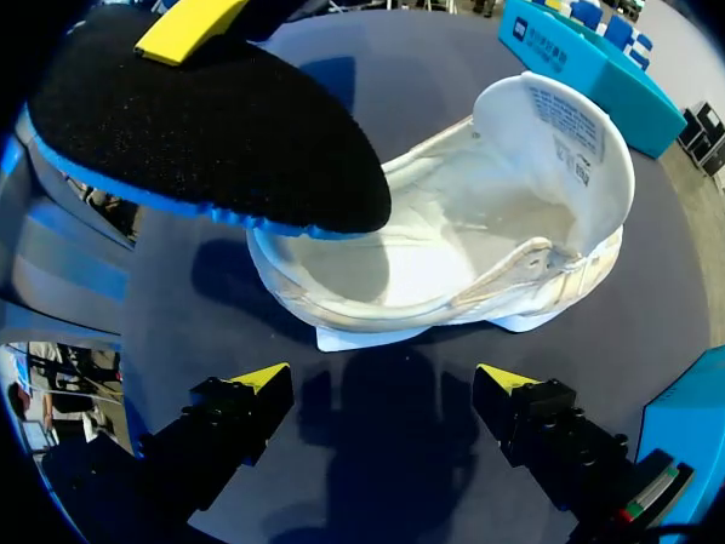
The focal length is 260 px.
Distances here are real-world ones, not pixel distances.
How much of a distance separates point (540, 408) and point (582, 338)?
174mm

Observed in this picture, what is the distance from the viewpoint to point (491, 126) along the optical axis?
0.285ft

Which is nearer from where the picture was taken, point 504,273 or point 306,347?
point 504,273

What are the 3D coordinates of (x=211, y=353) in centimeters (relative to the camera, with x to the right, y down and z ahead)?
(-14.0, 7.3, 19.6)

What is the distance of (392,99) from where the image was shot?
269 millimetres

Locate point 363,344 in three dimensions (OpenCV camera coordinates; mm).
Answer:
(0, 52, 178)

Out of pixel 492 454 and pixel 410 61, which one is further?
pixel 410 61

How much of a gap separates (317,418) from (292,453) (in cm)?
4.2

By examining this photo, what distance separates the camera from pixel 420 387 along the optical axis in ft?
0.562

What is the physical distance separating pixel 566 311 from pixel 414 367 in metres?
0.147

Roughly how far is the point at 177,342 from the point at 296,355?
0.139 metres

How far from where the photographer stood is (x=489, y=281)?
0.090 m

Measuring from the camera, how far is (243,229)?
23.0 cm

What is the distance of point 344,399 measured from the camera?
17.5 cm

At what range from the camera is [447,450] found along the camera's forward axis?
153 millimetres

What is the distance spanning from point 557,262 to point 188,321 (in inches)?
11.40

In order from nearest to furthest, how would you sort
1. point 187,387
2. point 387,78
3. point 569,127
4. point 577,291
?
point 569,127 → point 577,291 → point 187,387 → point 387,78

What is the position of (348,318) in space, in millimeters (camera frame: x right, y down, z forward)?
(-6, 19, 106)

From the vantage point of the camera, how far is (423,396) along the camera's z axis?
0.554 feet

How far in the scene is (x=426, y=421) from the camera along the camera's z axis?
0.163 meters

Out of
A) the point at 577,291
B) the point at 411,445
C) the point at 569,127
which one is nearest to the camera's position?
the point at 569,127

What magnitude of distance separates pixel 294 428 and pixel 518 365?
0.610 feet
